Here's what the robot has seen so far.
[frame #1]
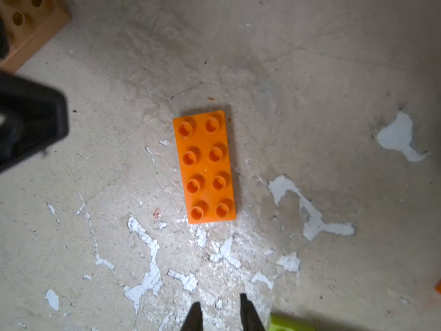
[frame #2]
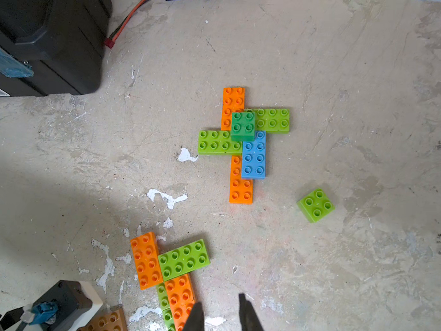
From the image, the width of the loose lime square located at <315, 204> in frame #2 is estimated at four centimetres.
